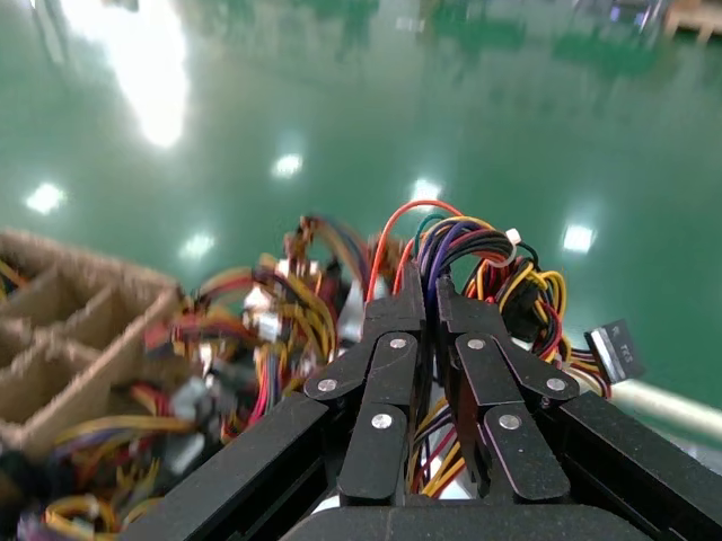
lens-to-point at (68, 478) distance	39.6 cm
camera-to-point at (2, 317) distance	54.7 cm
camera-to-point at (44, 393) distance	49.5 cm
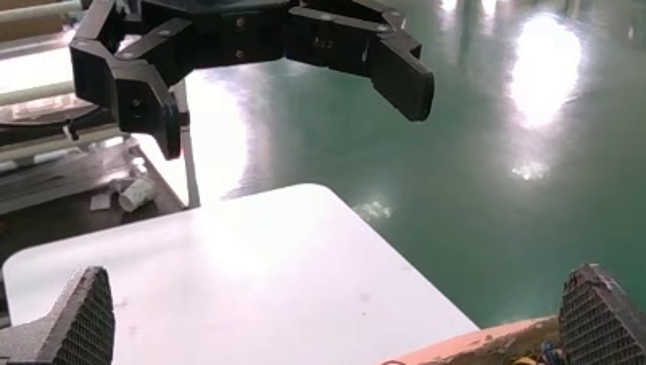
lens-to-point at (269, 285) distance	106.8 cm
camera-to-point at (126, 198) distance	189.3 cm
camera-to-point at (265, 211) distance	126.9 cm
